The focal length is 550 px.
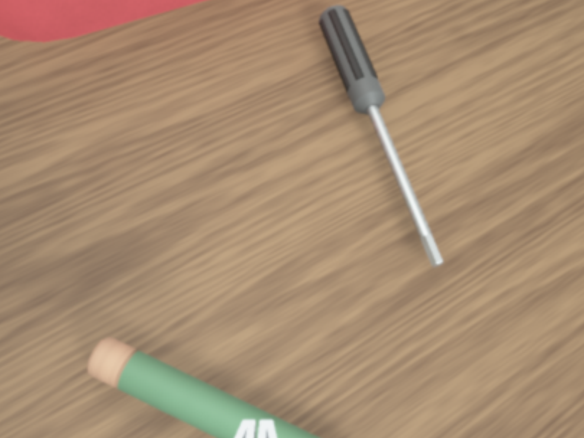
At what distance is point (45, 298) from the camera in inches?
6.55

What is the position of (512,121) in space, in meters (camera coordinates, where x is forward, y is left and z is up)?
(0.212, -0.085, 0.037)

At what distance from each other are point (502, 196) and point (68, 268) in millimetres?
148

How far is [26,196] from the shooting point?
7.16 inches

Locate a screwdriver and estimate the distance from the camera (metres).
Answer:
[368, 104], 0.199 metres

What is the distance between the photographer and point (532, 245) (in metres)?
0.188

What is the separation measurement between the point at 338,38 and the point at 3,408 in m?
0.165

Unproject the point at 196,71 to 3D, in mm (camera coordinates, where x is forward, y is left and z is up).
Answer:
(212, 36, 56)

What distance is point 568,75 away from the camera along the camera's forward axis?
22.6 cm

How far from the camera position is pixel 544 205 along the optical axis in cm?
19.6

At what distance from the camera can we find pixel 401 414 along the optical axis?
0.158m

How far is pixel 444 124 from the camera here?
0.209m

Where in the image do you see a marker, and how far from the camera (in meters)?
(228, 417), 0.143 meters

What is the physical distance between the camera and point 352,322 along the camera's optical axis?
170 millimetres
